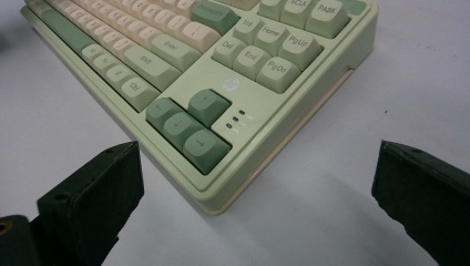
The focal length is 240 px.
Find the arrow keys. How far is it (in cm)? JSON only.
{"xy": [188, 125], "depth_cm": 12.3}
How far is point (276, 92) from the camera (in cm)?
12.7
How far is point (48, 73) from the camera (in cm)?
23.8
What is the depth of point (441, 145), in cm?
11.8
